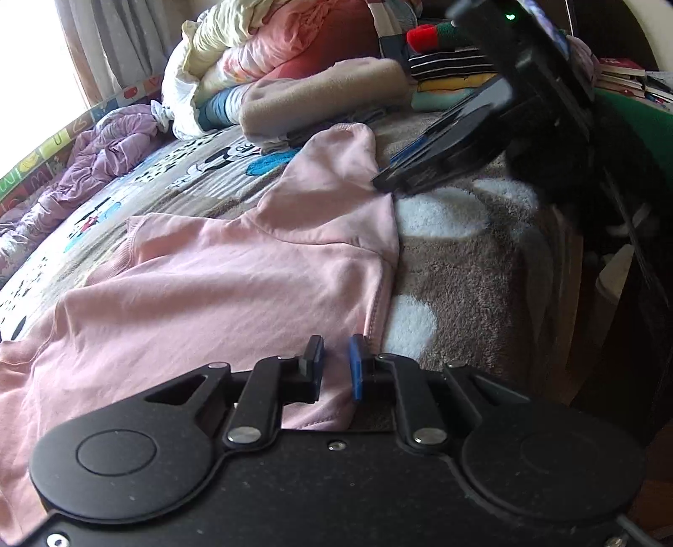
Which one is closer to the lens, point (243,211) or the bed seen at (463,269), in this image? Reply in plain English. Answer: The bed seen at (463,269) is the nearer one.
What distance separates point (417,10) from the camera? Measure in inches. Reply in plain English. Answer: Somewhere near 22.9 inches.
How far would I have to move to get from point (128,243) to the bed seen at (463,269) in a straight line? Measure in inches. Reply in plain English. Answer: 12.8 inches
